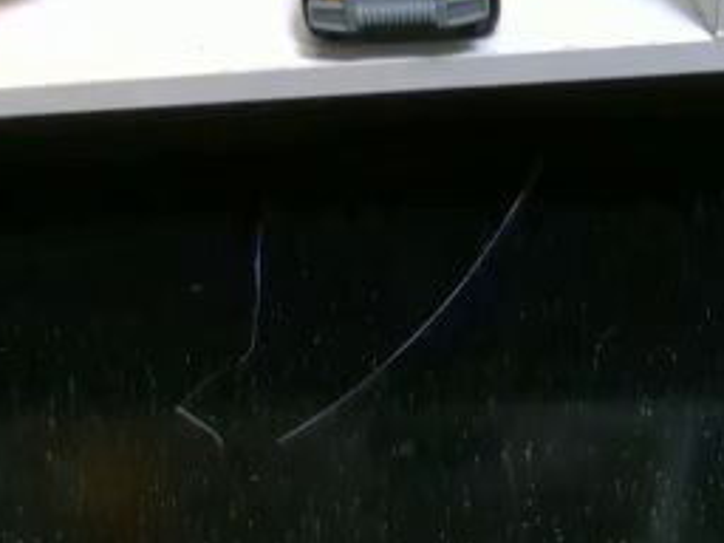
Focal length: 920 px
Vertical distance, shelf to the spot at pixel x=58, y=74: 0 millimetres
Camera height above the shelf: 146 millimetres
